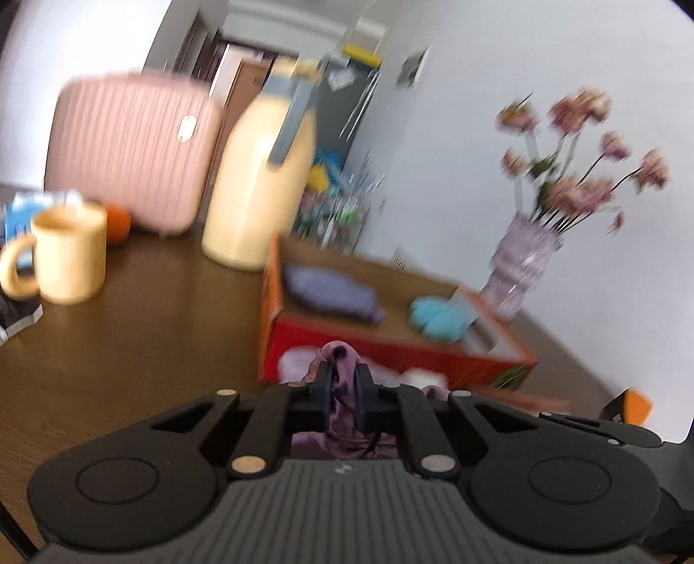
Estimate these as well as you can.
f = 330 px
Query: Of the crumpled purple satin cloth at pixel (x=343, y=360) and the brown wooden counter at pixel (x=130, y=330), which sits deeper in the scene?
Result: the brown wooden counter
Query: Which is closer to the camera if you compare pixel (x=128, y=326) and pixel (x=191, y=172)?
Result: pixel (x=128, y=326)
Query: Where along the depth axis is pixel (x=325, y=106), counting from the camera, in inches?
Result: 106.1 inches
